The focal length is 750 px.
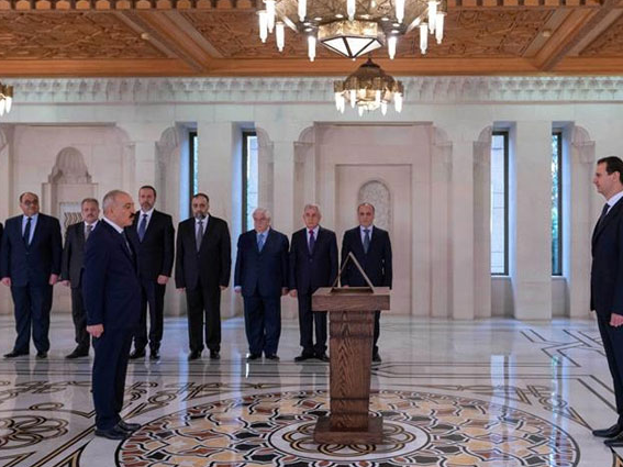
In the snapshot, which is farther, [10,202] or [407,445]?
[10,202]

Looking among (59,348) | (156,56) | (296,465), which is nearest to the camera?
(296,465)

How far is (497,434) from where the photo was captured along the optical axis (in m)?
4.88

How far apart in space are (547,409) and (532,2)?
4182 millimetres

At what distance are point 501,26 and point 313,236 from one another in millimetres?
3861

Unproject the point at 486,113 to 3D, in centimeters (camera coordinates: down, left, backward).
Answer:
(-190, -277, -1181)

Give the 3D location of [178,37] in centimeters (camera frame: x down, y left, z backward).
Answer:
(-256, 174, -1002)

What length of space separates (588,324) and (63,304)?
8640 millimetres

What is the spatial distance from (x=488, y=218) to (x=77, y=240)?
6.87 m

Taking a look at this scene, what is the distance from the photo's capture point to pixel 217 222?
8.13 m

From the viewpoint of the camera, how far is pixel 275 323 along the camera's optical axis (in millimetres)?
7957

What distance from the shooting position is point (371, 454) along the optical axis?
176 inches

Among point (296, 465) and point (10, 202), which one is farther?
point (10, 202)

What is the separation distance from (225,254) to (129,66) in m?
4.95

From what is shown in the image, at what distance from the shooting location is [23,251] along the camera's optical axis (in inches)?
319

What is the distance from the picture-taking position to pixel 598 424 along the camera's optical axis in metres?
5.11

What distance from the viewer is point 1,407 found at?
585cm

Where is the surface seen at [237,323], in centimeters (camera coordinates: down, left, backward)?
(137, 111, -1153)

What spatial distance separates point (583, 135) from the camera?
38.5 feet

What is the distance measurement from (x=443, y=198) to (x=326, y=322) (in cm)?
472

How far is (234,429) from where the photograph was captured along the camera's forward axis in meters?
5.11

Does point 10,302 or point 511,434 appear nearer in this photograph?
point 511,434

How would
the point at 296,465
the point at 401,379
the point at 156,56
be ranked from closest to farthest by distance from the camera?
the point at 296,465, the point at 401,379, the point at 156,56
